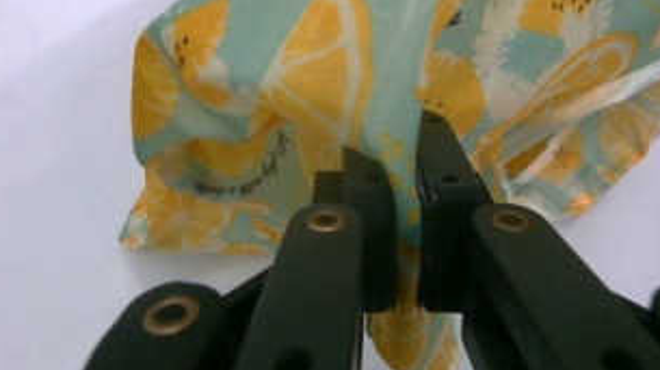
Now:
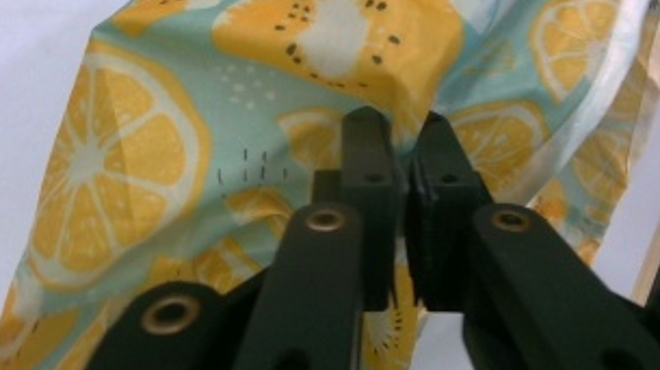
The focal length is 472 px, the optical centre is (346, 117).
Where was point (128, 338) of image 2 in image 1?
on the gripper
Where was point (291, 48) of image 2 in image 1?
out of view
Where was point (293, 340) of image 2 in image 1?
on the gripper
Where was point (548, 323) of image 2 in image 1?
on the gripper
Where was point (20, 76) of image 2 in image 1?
out of view
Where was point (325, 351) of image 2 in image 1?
on the gripper
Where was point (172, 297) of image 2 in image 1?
on the gripper
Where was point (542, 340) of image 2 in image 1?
on the gripper
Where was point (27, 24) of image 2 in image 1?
out of view
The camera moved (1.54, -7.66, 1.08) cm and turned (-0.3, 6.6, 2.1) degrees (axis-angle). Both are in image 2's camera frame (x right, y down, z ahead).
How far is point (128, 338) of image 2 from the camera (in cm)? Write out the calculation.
Match in image 1: it moves with the camera, so can't triangulate
Estimated depth ≈ 5.3 cm
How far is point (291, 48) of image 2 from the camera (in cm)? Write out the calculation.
Match in image 1: out of view, so can't triangulate
Estimated depth ≈ 10.8 cm
